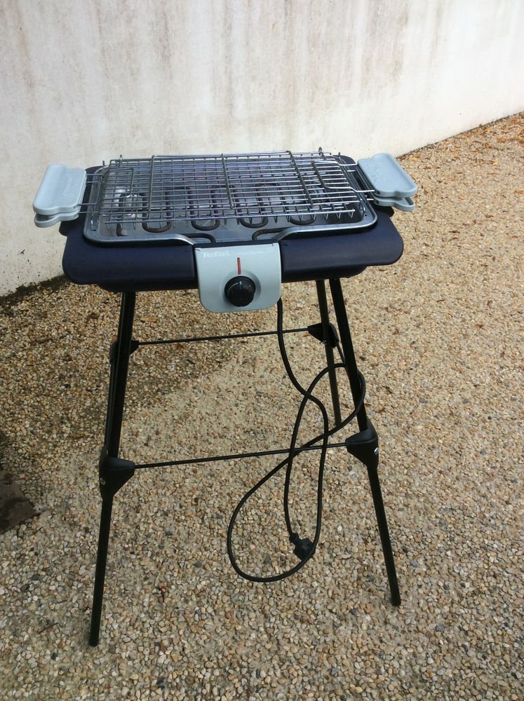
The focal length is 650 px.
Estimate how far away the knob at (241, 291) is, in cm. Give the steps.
Edges: (239, 275), (239, 307)
Physical size ≈ 4.9 cm
Size in the image = 307 − 275 = 32 px
Depth = focal length × physical size / size in the image = 650 × 4.9 / 32 = 99.5 cm
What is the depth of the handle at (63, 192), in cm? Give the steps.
Edges: (53, 165), (53, 226)
Physical size ≈ 9.8 cm
Size in the image = 226 − 165 = 61 px
Depth = focal length × physical size / size in the image = 650 × 9.8 / 61 = 104.4 cm
